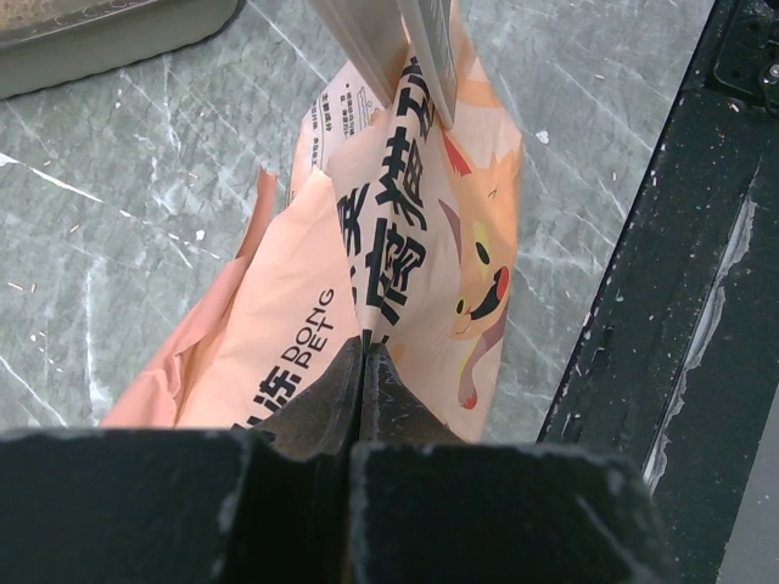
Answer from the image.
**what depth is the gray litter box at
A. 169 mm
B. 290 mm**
B

